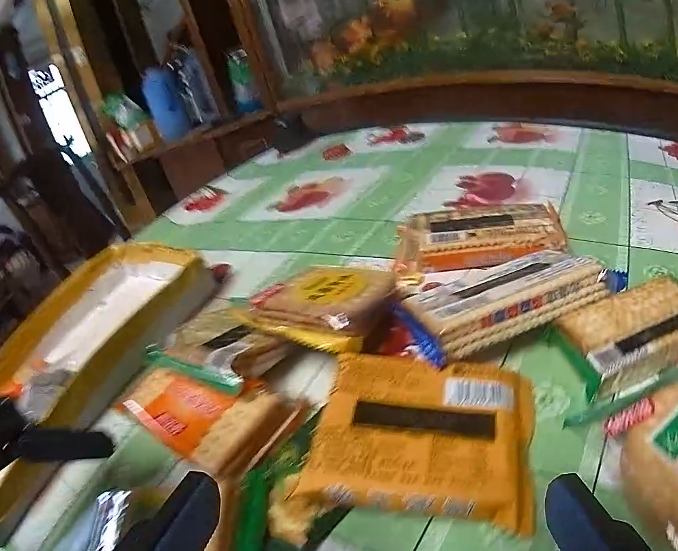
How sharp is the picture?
It is rather soft and a little blurry, so most of the small print can't be read.
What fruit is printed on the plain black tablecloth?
The tablecloth is green and white, with red fruit.
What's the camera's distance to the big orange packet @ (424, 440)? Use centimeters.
about 15.6 cm
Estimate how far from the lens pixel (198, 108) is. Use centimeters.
about 172.3 cm
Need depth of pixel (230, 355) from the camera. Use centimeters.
about 21.7 cm
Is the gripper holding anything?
No, its dark fingertips are apart and nothing appears to be held between them.
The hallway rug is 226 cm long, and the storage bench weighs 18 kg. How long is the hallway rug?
226 cm
